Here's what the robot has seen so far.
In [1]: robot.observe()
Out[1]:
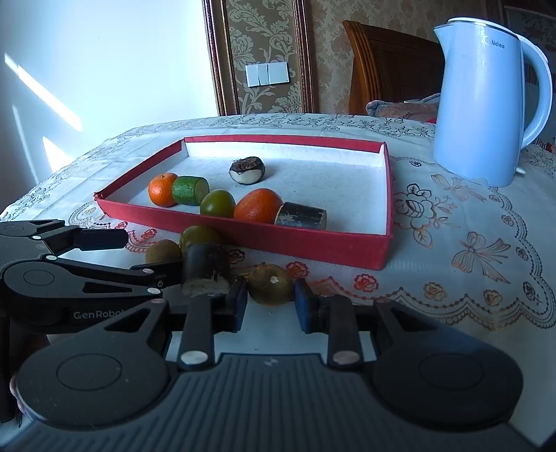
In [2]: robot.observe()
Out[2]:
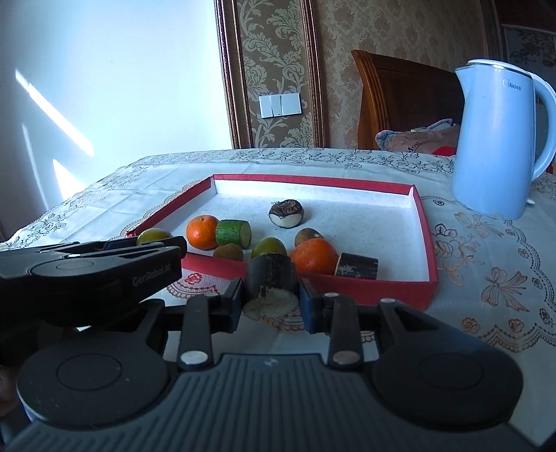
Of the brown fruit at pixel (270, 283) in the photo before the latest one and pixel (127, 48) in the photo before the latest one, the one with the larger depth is pixel (127, 48) in the photo before the latest one.
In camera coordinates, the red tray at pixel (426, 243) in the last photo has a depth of 0.218 metres.
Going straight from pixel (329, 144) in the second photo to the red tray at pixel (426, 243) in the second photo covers 1.057 metres.
